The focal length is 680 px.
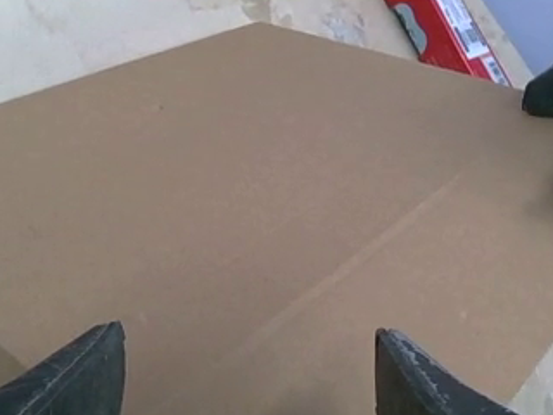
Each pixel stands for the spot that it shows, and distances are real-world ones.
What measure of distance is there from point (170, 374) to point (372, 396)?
0.052 metres

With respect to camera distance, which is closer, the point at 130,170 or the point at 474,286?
the point at 474,286

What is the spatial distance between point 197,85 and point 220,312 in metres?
0.162

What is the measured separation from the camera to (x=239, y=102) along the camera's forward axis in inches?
12.15

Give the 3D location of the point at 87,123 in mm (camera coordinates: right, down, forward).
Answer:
(-80, -35, 287)

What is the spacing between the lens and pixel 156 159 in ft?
0.859

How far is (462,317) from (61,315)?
11.5 centimetres

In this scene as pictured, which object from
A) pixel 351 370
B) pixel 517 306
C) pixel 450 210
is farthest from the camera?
pixel 450 210

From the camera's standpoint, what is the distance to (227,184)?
0.813ft

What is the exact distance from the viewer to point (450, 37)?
55.9 cm

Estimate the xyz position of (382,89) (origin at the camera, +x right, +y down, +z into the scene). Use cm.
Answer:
(5.1, -5.7, 32.5)

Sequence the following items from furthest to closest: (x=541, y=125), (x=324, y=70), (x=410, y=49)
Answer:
(x=410, y=49), (x=324, y=70), (x=541, y=125)

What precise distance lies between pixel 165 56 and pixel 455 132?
15.9 centimetres

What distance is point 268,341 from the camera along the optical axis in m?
0.182

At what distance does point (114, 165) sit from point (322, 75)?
12.8cm

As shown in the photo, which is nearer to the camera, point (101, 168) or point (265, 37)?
point (101, 168)

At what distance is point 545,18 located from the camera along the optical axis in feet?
2.320

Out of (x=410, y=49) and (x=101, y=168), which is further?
(x=410, y=49)

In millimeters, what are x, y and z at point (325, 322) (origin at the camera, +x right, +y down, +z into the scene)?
(14, 32, 190)

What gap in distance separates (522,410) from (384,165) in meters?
0.324

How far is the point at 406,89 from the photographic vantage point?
0.324m

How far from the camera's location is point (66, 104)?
0.301 meters

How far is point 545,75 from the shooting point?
28.4 cm
